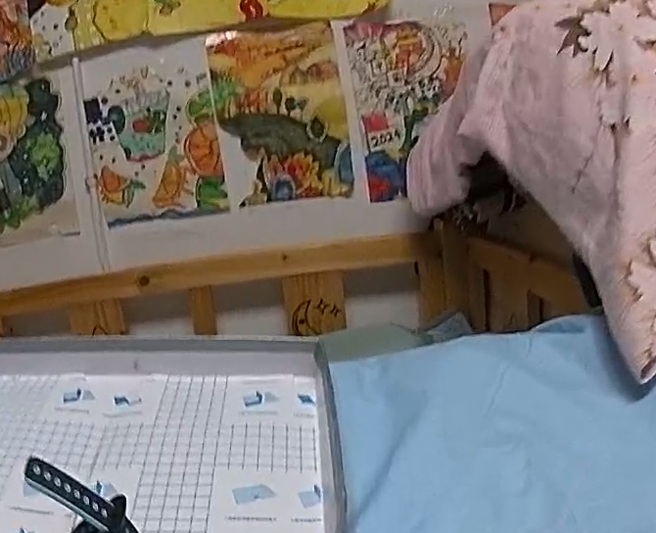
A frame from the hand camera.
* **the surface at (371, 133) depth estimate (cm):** 122
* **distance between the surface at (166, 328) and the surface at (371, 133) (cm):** 59
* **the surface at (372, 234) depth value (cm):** 125
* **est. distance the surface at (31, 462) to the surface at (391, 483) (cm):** 22
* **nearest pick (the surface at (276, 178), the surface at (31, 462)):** surface at (31, 462)
